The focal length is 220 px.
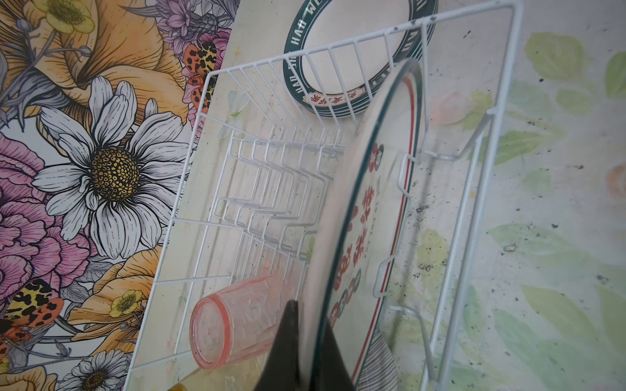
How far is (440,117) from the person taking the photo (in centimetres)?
23.6

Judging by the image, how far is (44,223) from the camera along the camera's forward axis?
383mm

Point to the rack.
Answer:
(331,46)

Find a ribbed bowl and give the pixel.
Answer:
(379, 369)

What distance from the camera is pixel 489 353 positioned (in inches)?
7.27

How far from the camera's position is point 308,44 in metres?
0.329

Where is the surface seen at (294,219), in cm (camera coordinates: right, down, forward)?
(-1.6, 4.3, 32.4)

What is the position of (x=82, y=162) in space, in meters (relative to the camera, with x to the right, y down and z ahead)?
(-0.406, -0.043, 0.402)

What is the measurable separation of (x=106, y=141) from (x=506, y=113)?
60.6cm

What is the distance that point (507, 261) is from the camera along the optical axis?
0.188 meters

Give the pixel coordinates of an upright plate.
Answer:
(372,209)

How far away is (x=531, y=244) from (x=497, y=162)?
70 millimetres

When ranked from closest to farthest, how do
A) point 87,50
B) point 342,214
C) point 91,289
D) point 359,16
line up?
point 342,214 < point 359,16 < point 87,50 < point 91,289

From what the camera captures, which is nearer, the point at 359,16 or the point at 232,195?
the point at 359,16

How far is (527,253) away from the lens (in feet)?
0.597

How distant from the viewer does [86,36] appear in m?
0.370

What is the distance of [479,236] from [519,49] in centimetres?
17.0

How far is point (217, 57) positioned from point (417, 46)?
19.26 inches

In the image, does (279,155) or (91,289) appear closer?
(279,155)

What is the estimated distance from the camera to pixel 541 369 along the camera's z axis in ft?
0.550
